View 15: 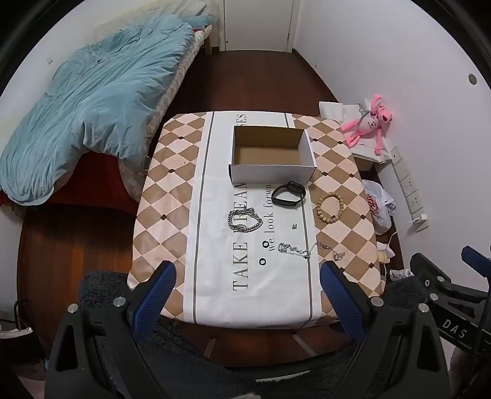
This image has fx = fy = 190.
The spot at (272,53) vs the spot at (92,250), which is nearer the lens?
the spot at (92,250)
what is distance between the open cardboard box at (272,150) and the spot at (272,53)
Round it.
around 222 cm
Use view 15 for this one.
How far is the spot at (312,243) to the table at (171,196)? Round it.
around 33 cm
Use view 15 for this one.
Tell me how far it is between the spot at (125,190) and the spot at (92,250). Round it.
around 59 cm
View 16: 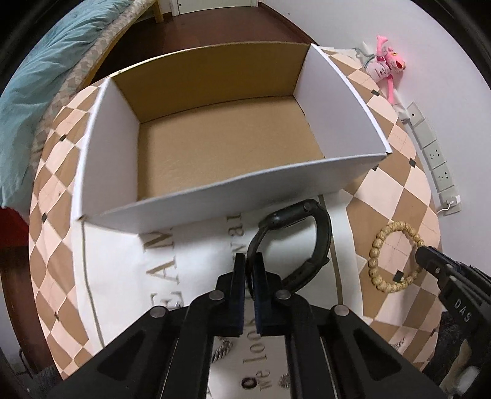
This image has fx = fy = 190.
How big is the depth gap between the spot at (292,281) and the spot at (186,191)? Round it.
around 4 cm
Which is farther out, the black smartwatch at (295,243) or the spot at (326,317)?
the black smartwatch at (295,243)
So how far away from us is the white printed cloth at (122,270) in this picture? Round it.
around 13 cm
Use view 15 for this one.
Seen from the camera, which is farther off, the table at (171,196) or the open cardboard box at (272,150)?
the open cardboard box
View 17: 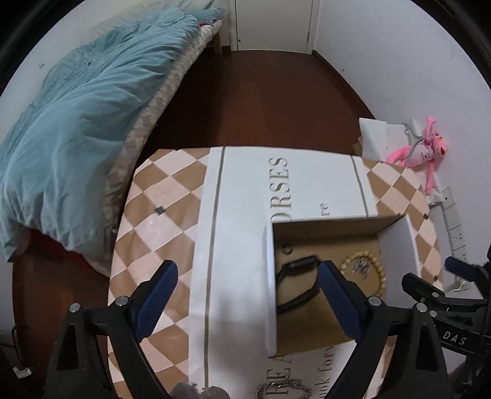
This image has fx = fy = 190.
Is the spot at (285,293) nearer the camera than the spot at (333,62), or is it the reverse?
the spot at (285,293)
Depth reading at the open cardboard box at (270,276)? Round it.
around 15 cm
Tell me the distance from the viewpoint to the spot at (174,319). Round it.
around 19 cm
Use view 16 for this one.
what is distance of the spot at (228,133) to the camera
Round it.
around 16 cm
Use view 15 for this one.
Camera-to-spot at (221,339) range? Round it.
around 63 cm
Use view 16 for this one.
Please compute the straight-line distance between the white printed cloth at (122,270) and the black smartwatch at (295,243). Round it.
around 15 cm
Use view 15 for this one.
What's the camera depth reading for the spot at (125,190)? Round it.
around 54 cm
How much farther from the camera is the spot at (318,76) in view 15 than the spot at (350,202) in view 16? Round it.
123 cm
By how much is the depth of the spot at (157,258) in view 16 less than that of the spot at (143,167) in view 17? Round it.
16 cm
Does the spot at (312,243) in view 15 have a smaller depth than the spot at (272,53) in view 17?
yes
